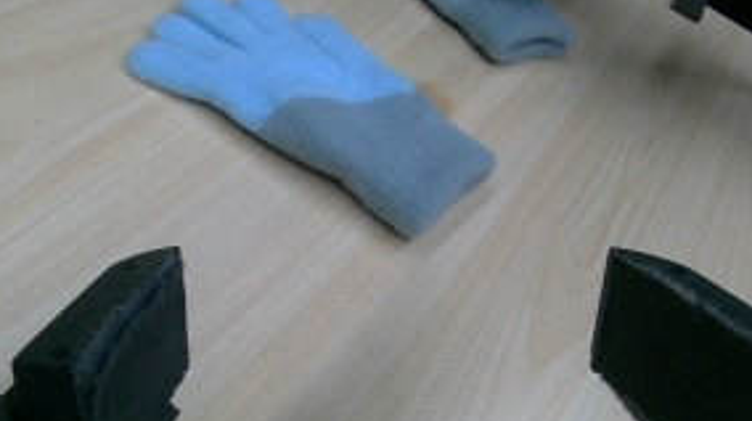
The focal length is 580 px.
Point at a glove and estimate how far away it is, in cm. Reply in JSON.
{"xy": [276, 67], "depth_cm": 21.4}
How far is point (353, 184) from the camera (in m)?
0.190
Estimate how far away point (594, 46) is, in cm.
31.6
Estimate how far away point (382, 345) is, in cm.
17.1
